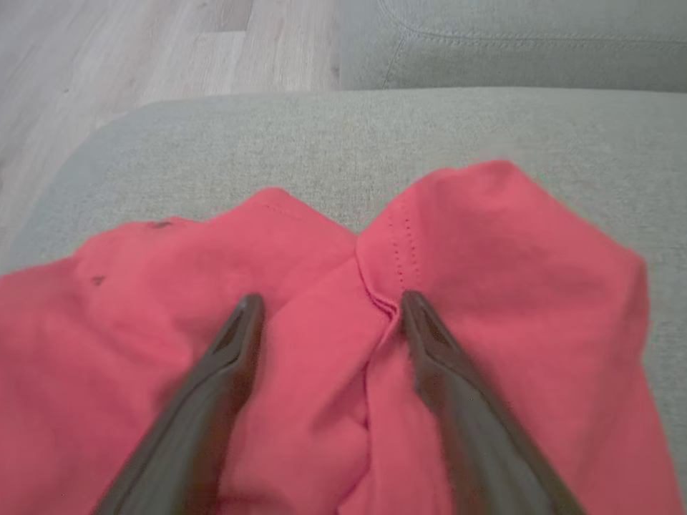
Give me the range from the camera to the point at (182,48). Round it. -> roughly 0.89 meters
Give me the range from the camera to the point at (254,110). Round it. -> roughly 0.23 meters
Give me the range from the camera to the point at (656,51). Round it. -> roughly 0.33 meters
